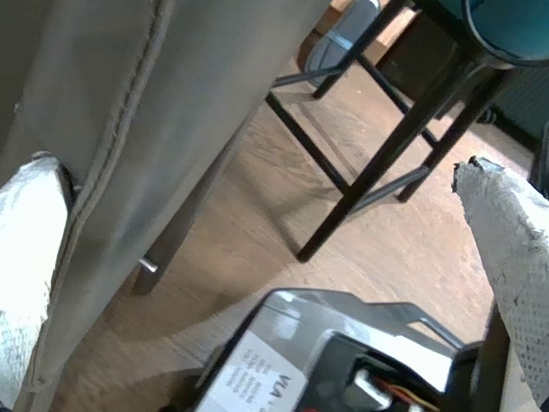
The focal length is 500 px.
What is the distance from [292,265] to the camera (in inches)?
42.40

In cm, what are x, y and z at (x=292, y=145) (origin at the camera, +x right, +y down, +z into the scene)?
(4.2, -15.8, 130.7)

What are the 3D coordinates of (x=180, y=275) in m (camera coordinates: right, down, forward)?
(-0.178, 0.130, 0.926)

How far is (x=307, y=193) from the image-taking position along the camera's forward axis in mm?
1230

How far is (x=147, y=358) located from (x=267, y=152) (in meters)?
0.614

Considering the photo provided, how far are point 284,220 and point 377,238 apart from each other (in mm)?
264

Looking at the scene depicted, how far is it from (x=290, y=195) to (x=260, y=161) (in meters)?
0.110

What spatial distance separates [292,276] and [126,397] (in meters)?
0.432

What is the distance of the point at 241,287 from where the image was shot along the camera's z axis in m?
0.977

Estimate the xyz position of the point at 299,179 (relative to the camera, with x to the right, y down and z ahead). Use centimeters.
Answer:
(5.9, -6.7, 124.6)

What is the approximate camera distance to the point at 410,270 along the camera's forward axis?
1255 millimetres

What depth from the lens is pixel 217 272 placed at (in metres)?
0.972

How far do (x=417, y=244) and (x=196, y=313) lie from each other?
0.668 metres

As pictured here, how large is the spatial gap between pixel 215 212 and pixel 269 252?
14.2 centimetres

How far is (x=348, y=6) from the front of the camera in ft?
4.579

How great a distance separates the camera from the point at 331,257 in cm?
114.5

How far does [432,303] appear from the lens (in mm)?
1227

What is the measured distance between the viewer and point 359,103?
1602 mm
